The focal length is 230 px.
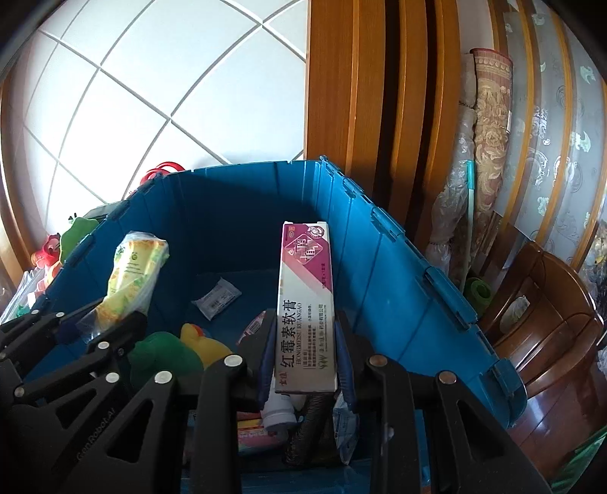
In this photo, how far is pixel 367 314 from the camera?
282mm

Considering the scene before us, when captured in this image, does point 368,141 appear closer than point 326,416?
No

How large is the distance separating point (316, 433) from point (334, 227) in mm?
329

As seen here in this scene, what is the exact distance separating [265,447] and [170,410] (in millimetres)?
280

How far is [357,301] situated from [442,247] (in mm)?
741

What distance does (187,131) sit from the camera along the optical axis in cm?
60.6

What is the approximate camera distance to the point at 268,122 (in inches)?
25.19

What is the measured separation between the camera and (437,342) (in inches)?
6.05

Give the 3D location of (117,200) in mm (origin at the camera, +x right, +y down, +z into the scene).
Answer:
(-720, -217, 675)

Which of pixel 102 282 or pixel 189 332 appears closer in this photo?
pixel 102 282

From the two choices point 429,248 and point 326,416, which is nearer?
point 326,416

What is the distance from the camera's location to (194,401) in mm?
61

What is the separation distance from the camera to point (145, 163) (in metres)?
0.63

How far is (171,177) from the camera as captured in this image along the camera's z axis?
47.1cm

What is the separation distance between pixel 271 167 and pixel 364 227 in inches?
12.38

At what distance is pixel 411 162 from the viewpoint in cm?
62.4

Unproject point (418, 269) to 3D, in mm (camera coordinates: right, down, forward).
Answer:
(100, 11, 185)
